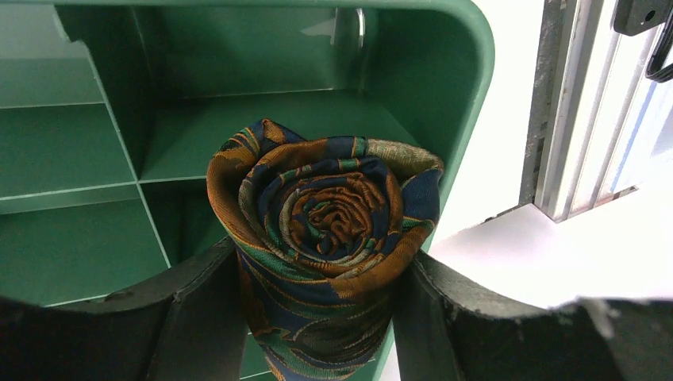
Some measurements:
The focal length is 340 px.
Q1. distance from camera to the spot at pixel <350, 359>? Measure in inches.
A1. About 4.2 inches.

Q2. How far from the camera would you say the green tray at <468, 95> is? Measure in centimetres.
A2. About 11.6 centimetres.

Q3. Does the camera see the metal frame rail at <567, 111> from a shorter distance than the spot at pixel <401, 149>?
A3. No.

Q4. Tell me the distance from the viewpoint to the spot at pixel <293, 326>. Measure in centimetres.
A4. About 10.0 centimetres.

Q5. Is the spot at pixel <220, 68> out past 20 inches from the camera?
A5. No.

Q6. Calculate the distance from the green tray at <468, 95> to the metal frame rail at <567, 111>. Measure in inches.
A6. About 7.5 inches.

